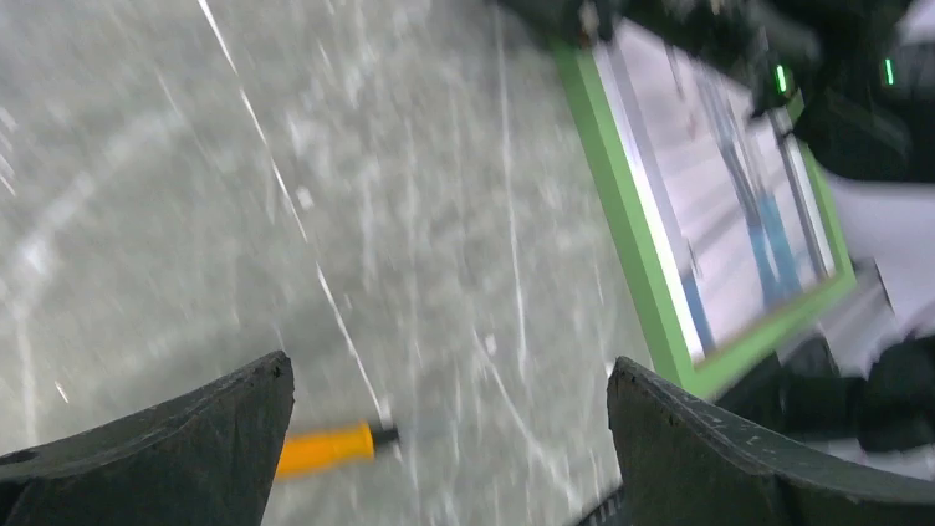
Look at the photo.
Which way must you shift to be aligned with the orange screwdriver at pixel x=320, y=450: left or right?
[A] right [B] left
[B] left
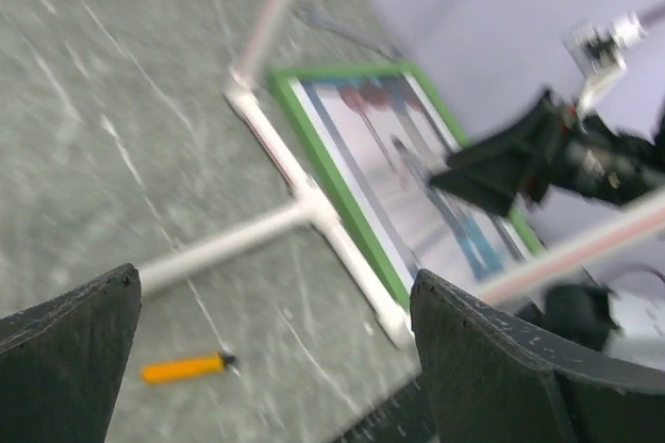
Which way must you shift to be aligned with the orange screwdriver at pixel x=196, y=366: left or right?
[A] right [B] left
[B] left
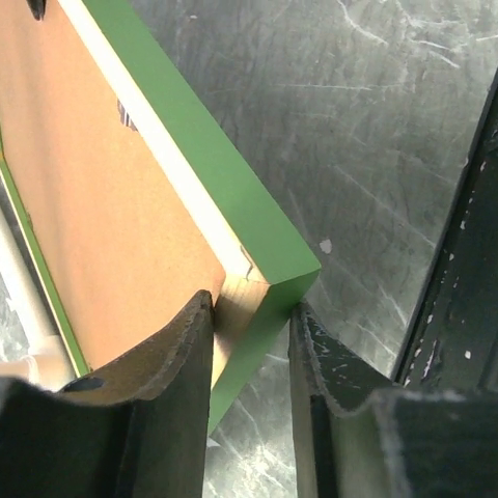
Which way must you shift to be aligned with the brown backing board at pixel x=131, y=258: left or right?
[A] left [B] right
[A] left
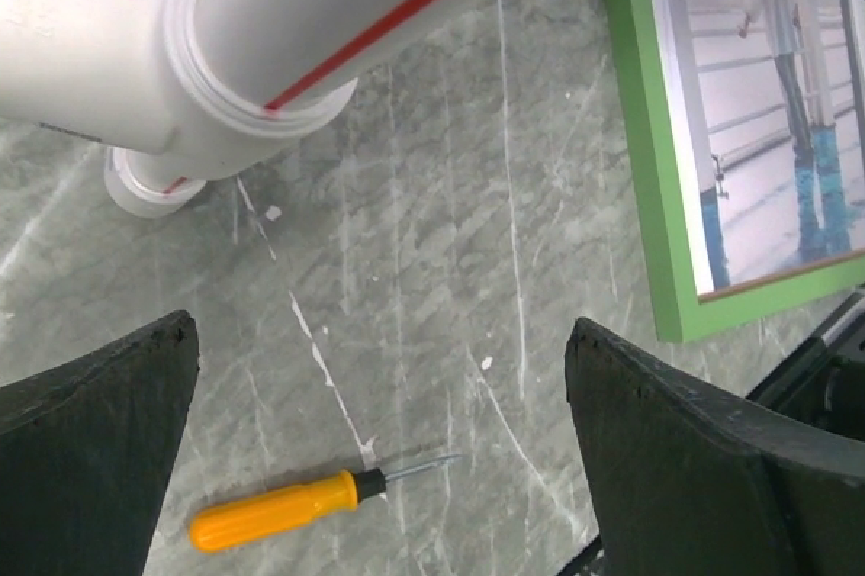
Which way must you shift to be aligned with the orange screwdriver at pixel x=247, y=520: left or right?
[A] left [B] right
[A] left
